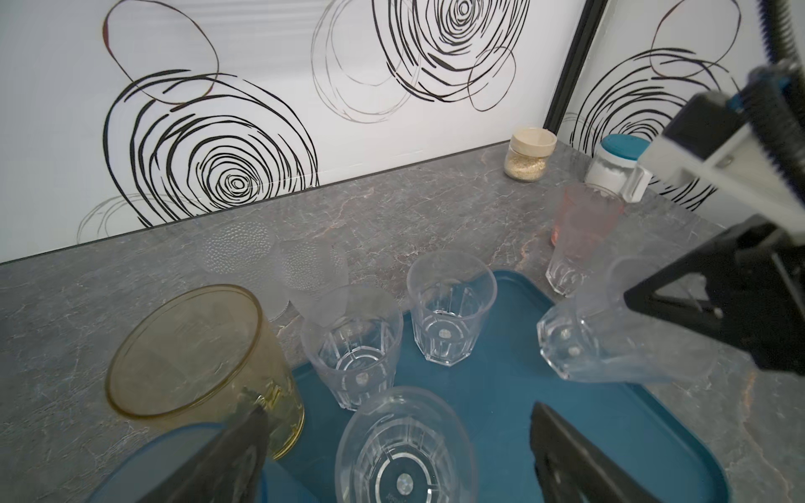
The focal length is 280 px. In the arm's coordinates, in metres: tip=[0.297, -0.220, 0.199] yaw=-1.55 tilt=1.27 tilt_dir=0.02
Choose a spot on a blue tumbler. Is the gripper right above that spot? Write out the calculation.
Blue tumbler: at (174, 439)
Spot straight below the gripper: below the picture
Gap right in the picture ≈ -0.106 m
Gap up in the picture ≈ 0.009 m
Picture right, in the arm's axes = (cos(yaw), sin(yaw)) = (cos(-1.55), sin(-1.55)) = (0.021, -1.000)
Picture up, in the arm's axes = (-sin(yaw), cos(yaw)) = (1.000, 0.021)
Move = gap right · picture right + gap up · picture up = -0.106 · (0.021, -1.000) + 0.009 · (1.000, 0.021) = (0.007, 0.106) m
Target = tip + move = (0.297, -0.220) + (0.007, 0.106) = (0.304, -0.114) m
Length of the move = √(0.007² + 0.106²) = 0.106 m
Lined up (within 0.02 m)? 0.106 ≥ 0.02, so no
